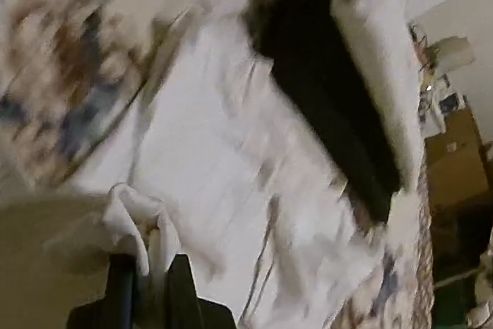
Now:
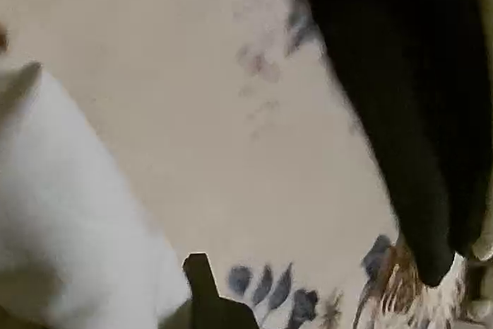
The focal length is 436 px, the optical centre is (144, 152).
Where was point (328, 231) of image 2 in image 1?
[289, 159]
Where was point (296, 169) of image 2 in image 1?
[265, 126]
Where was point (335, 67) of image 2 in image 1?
[278, 85]
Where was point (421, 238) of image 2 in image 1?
[359, 184]
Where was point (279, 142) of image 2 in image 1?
[255, 113]
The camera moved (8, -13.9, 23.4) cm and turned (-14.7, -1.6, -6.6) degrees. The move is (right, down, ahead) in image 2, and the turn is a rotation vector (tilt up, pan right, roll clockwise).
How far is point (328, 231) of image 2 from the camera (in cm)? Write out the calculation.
Same point in image 1: (289, 159)
Lens distortion: too large to triangulate
Estimated depth ≈ 23.1 cm
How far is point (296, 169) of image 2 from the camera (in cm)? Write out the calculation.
Same point in image 1: (265, 126)
Lens distortion: too large to triangulate
Estimated depth ≈ 21.0 cm
